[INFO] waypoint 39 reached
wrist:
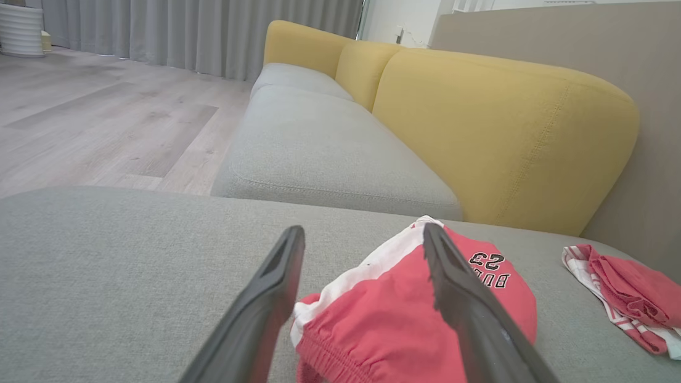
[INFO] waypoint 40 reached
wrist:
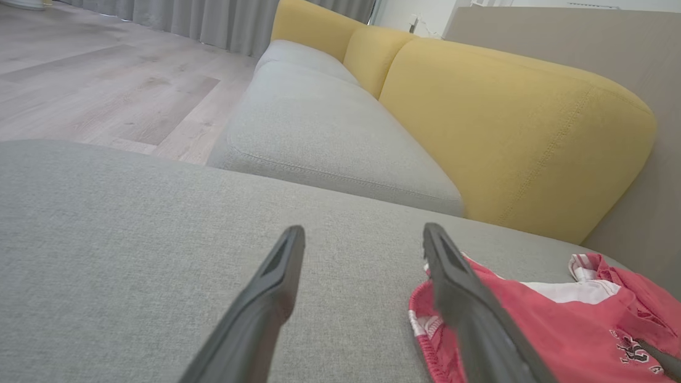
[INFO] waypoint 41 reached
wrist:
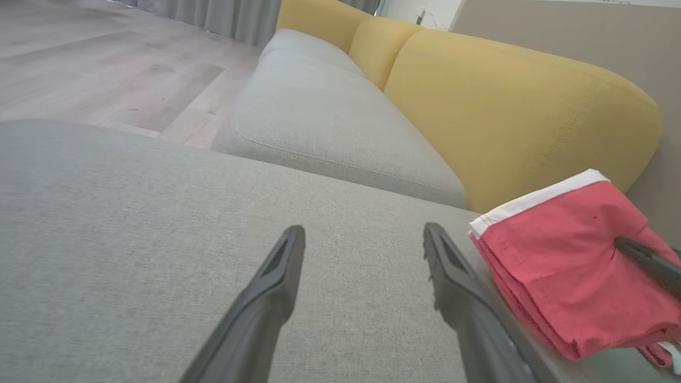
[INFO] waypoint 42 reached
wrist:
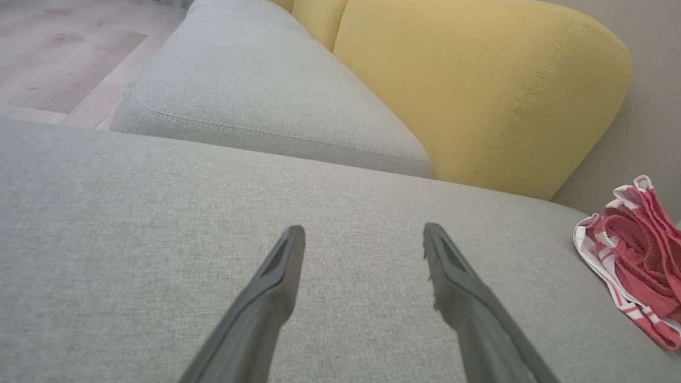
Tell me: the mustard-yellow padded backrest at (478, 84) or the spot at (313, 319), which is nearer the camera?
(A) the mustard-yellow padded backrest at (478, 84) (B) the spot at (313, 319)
B
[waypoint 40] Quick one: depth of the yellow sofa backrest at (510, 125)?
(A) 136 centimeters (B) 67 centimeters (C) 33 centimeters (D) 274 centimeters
B
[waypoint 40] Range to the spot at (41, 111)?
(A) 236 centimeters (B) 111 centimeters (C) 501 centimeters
B
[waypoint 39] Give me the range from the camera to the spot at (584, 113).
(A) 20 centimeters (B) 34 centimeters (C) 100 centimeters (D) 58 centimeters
D
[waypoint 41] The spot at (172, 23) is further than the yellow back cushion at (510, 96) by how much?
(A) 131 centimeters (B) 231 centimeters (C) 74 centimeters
B
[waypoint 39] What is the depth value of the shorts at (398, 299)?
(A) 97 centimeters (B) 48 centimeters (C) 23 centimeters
C
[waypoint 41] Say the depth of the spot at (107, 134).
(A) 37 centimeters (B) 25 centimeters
A
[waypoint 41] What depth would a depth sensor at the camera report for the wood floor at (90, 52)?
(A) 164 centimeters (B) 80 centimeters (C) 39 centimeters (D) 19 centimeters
A
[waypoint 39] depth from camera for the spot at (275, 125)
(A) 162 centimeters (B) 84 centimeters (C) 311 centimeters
B
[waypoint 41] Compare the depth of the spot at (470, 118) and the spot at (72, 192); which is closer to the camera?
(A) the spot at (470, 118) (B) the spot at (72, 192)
B
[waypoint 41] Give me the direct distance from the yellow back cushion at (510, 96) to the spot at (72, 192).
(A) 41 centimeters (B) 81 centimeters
B
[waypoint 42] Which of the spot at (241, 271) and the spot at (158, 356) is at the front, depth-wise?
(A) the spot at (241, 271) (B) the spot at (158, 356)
B
